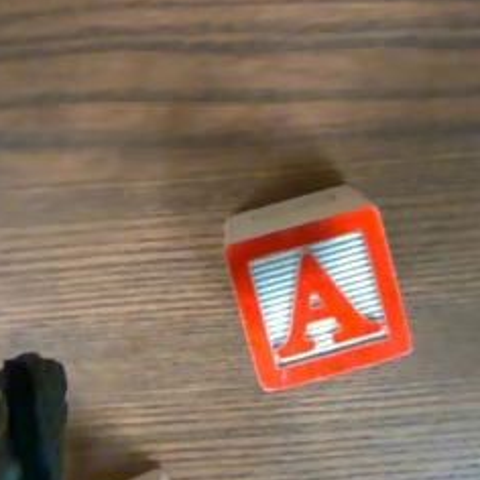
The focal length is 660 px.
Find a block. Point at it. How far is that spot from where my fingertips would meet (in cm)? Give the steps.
Where the fingertips would meet: pixel (249, 389), depth ≈ 9.5 cm
Block: pixel (310, 265), depth ≈ 12.4 cm
Ahead = object depth − fingertip depth = 12.4 − 9.5 = 2.9 cm
Right of the fingertips ≈ 1.1 cm
Down from the fingertips ≈ -1.3 cm
Straight-line distance = √(ahead² + right² + down²) = √(2.9² + 1.1² + (-1.3)²) = 3.4 cm
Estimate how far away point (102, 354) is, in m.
0.156
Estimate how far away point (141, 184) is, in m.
0.154
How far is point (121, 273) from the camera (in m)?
0.155
